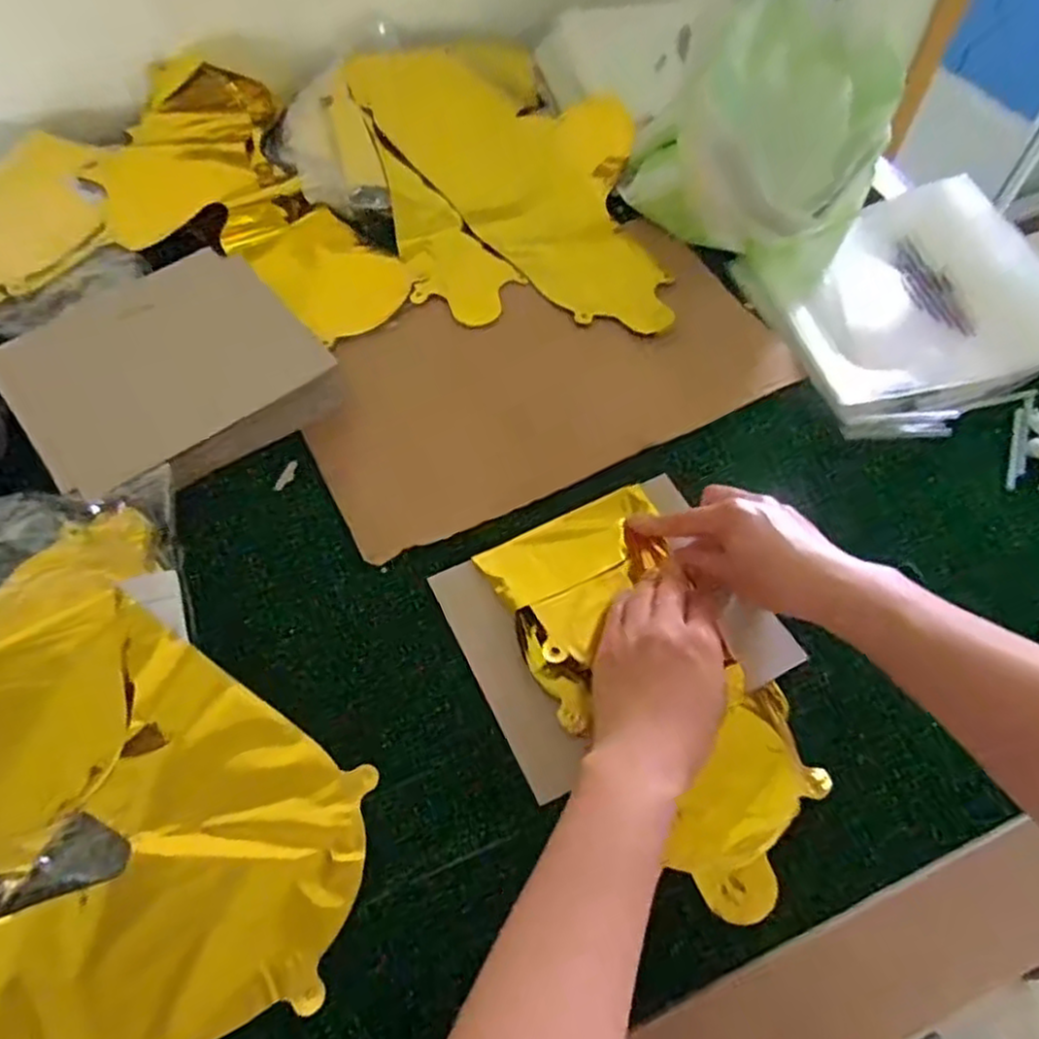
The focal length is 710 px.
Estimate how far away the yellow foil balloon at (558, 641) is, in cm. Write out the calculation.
Endpoints: (507, 540), (767, 916)
Physical span ~ 28.0 cm
Span in pixels = sqrt((767 - 507)**2 + (916 - 540)**2) = 457 px
Distance = focal length * physical span / span in pixels = 710 * 28.0 / 457 = 43.5 cm
